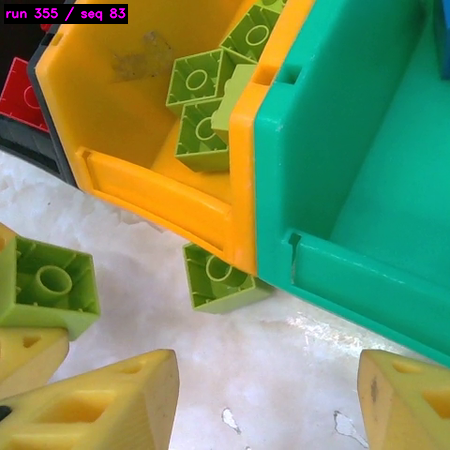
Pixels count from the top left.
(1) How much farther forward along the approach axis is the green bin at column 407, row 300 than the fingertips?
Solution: roughly 19mm
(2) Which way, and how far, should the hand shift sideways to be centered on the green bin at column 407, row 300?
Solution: 41mm to the right
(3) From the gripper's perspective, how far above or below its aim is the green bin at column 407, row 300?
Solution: 6mm up
